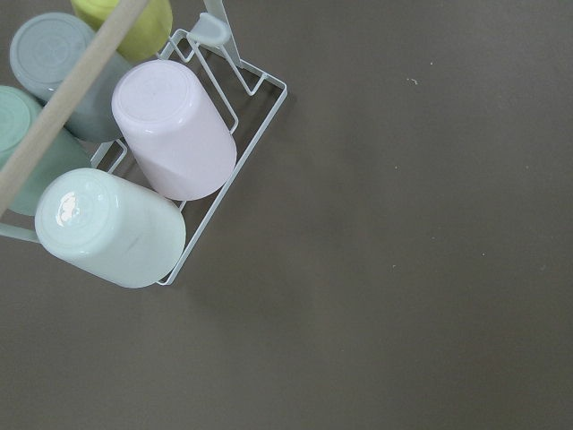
Q1. How far away from the viewer does the mug rack located at <205, 220> sit?
A1. roughly 39.1 centimeters

Q2. How far back from the lens is pixel <248, 359>?
A2. roughly 37.2 centimeters

Q3. Could you tell me how far apart pixel <248, 359> and the mug rack located at <205, 220> really are?
A3. roughly 13.2 centimeters

Q4. What distance is there between pixel <508, 331> and pixel <444, 59>?
A4. roughly 26.4 centimeters

